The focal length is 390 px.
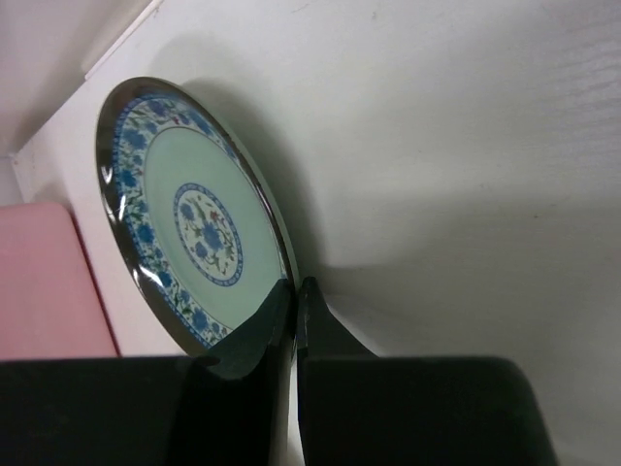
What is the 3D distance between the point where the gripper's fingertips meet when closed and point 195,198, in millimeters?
75

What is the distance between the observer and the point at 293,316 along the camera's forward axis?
0.381 ft

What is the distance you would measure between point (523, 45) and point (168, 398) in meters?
0.09

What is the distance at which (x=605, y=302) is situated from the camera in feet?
0.25

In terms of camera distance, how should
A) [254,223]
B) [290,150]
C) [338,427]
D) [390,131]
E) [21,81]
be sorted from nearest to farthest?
[338,427], [390,131], [290,150], [254,223], [21,81]

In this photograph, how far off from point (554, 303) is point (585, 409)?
0.085ft

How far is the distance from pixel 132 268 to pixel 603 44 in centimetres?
24.4

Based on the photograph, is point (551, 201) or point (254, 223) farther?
point (254, 223)

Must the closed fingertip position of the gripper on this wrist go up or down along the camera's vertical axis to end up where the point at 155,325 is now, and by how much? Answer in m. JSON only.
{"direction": "down", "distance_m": 0.053}

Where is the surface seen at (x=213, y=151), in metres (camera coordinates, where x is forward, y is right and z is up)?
(0.163, -0.042, 0.036)

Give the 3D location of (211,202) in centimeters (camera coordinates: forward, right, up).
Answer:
(18.0, -4.7, 1.6)

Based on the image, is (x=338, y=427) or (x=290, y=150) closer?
(x=338, y=427)

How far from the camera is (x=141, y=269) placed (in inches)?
9.38

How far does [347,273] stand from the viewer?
12.9 centimetres

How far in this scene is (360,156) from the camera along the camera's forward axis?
0.11m

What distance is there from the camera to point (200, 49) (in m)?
0.15

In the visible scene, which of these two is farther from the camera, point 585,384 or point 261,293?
point 261,293

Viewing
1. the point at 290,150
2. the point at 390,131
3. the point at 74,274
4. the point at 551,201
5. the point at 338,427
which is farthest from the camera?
the point at 74,274

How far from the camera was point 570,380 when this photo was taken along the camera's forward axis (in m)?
0.09

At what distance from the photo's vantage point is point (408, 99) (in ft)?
0.31

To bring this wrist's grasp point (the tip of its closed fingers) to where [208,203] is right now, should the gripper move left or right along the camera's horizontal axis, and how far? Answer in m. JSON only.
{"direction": "left", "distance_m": 0.044}

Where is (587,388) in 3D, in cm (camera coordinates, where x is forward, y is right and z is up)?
(8.5, 6.2, -3.4)

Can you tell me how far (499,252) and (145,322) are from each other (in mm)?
313

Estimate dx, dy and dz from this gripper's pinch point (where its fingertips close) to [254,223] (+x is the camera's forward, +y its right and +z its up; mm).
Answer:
(10, -19, 24)

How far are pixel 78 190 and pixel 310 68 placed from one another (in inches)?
13.02

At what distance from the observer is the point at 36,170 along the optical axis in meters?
0.46

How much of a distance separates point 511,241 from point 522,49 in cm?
4.0
